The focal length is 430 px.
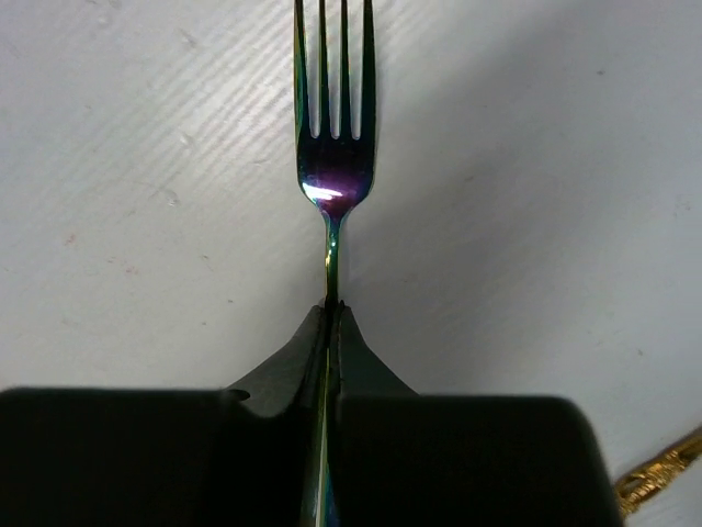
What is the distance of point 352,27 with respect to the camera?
0.390ft

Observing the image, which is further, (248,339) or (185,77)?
(248,339)

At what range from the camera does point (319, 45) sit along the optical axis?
0.389 feet

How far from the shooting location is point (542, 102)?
0.12m

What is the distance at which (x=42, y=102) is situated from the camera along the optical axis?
130 mm

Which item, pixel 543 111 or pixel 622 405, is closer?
pixel 543 111

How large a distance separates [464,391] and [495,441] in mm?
135

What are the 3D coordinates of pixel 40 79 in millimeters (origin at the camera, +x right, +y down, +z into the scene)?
(-94, -57, 128)

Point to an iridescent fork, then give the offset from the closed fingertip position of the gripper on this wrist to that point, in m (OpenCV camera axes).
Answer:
[331, 176], offset (0.001, -0.044, -0.022)

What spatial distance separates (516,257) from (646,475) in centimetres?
10.9

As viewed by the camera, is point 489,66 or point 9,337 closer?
point 489,66

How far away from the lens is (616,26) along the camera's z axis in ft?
0.38

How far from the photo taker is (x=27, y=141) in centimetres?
13.5

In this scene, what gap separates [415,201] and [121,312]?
0.365ft

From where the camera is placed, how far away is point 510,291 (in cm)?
14.4

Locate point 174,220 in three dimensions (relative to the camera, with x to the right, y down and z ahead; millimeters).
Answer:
(-58, -16, 141)

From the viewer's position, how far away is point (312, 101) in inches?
4.94

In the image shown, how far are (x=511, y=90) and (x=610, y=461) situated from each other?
0.476 feet
